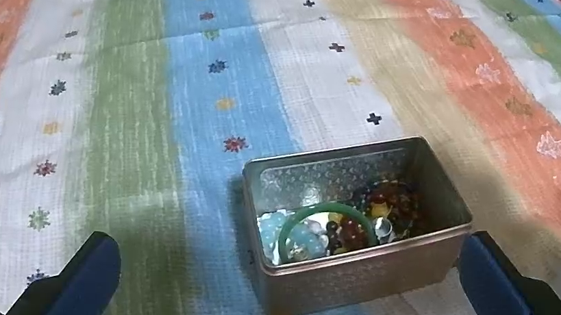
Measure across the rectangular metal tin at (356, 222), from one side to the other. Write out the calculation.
Actual size ≈ 11.3 cm
Edges: (346, 147), (368, 301)
Size in pixels = √((368 − 346)² + (301 − 147)²) = 156 px
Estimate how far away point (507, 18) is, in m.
0.599
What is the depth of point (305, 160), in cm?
30.6
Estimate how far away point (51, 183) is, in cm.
33.6
